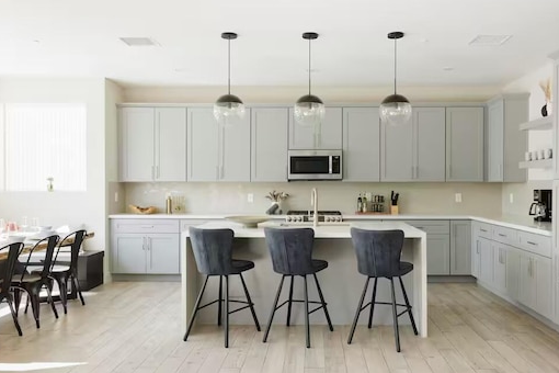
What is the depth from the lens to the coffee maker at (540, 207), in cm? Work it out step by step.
Edge pixels: (540, 189), (540, 221)
Actual size across the view: about 35.7 cm
Size in the image = 221 - 189 = 32 px
Focal length: about 470 px
Depth = focal length * actual size / size in the image = 470 * 35.7 / 32 = 524.3 cm
